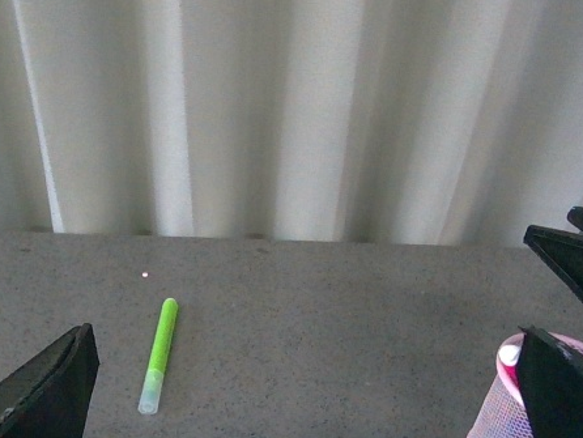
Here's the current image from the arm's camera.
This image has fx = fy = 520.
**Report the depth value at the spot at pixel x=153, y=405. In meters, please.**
~0.412 meters.

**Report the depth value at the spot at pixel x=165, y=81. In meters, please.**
~0.543 meters.

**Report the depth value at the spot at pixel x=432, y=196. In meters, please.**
~0.646 meters.

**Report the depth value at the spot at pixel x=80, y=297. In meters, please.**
~0.526 meters.

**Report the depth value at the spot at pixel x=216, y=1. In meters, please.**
~0.504 meters.

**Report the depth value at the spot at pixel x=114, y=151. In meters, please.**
~0.604 meters.

